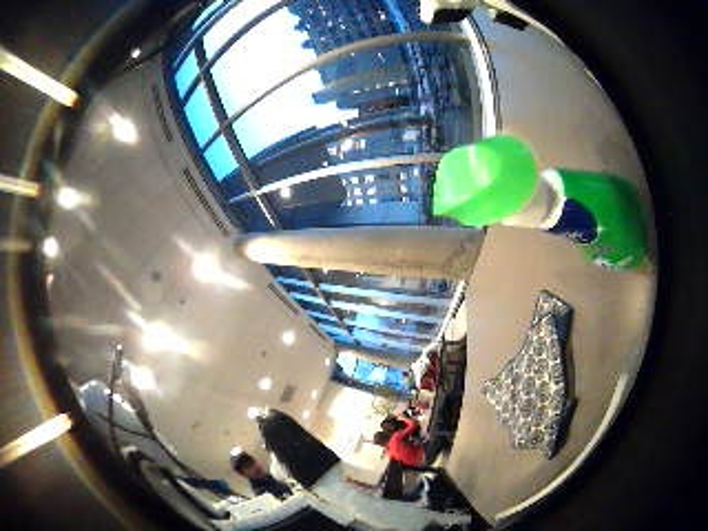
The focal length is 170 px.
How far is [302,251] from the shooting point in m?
2.207

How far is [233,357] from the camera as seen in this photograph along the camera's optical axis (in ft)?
9.116

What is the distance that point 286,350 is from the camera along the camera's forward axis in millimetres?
4245

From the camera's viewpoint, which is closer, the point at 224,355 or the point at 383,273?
the point at 383,273

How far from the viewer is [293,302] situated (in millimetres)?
4672

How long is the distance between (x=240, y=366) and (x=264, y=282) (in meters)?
2.054

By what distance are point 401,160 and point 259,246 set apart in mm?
2428

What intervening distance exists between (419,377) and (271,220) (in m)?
3.138

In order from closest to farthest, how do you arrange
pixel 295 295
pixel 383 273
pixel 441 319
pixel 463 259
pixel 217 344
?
pixel 463 259 < pixel 383 273 < pixel 217 344 < pixel 441 319 < pixel 295 295

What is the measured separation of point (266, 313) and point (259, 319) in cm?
24.7

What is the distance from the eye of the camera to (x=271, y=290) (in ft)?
12.959

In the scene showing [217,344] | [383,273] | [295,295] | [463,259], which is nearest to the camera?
[463,259]

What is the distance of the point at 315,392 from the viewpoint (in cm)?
515.1

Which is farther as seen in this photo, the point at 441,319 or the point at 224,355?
the point at 441,319

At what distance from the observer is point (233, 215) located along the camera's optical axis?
2.908 meters

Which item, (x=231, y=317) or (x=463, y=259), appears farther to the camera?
(x=231, y=317)

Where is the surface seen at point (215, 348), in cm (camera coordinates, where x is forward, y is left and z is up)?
(245.4, 267.5, -169.6)

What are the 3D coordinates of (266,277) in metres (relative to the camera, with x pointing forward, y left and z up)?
(3.854, 2.116, -0.395)

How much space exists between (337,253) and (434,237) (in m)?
1.087

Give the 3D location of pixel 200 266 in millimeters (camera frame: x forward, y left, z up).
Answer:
(2321, 2697, -89)

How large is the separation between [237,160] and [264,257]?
5.285ft

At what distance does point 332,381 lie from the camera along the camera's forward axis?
18.637 ft

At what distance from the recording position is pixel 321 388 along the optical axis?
550.2cm
